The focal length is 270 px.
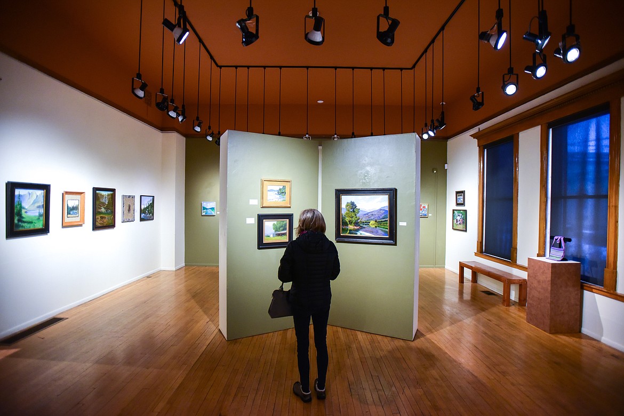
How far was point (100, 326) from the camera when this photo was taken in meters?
3.94

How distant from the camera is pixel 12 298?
3.64m

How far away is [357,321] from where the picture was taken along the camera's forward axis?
392 centimetres

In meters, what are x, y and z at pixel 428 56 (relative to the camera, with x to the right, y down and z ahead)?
(2.26, -2.94, 5.29)

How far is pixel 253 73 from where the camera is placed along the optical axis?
609 centimetres

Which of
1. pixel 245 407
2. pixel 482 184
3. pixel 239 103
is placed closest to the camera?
pixel 245 407

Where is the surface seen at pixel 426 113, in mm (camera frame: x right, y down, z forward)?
(3331, -2741, 7945)

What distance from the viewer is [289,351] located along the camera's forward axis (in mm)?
3322

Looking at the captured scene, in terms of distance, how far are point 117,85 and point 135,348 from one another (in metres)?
5.12

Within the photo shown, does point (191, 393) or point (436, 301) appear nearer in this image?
point (191, 393)

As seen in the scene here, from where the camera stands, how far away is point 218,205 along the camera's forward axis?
8.00 m

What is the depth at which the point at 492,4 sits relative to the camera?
12.5 feet

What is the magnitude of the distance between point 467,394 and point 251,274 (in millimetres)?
2696

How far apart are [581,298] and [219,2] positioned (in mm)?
6666

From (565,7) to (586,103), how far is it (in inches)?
53.4

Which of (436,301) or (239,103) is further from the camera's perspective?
(239,103)

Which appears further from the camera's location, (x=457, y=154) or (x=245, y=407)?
(x=457, y=154)

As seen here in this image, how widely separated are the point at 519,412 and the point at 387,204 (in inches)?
94.0

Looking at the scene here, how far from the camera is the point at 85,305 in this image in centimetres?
476

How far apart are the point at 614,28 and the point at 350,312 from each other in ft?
16.5

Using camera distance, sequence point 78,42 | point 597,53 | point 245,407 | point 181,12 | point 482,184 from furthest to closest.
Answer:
point 482,184 → point 78,42 → point 597,53 → point 181,12 → point 245,407

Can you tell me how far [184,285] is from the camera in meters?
6.10

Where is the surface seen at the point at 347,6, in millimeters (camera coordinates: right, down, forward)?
(510, -2897, 3926)
